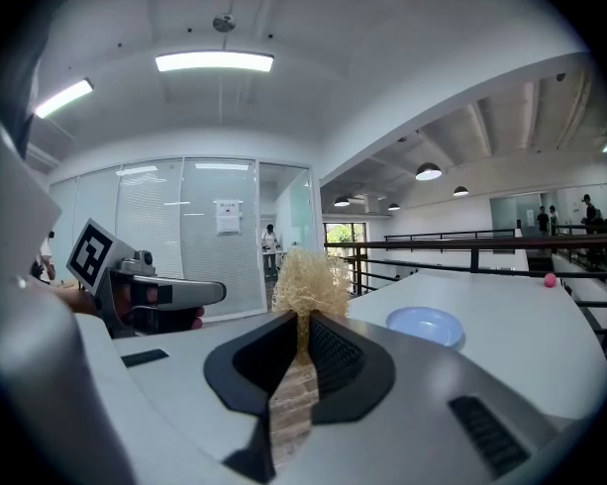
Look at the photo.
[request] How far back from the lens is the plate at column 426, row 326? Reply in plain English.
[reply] The estimated depth of the plate at column 426, row 326 from the camera is 1.3 ft.
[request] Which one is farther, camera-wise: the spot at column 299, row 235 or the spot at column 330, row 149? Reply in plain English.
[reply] Given the spot at column 299, row 235 and the spot at column 330, row 149, the farther one from the lens is the spot at column 299, row 235.
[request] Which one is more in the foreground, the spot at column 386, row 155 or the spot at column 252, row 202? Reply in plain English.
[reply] Weighing the spot at column 386, row 155 against the spot at column 252, row 202 for camera distance, the nearer is the spot at column 252, row 202.
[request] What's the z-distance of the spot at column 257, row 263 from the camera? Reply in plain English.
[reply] Measured from the camera, the spot at column 257, row 263 is 7.3 ft away.
